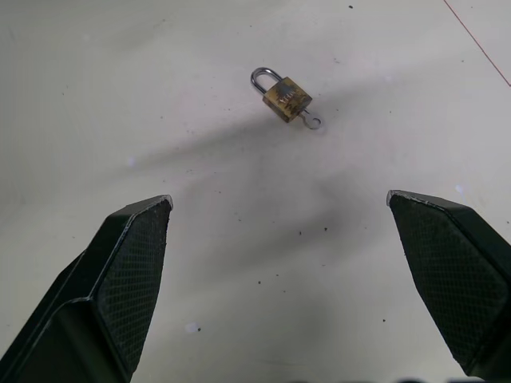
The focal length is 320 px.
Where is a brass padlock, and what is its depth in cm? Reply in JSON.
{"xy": [288, 100], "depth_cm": 19.7}
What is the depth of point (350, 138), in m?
0.200
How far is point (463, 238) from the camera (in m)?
0.068
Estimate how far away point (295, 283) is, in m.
0.159
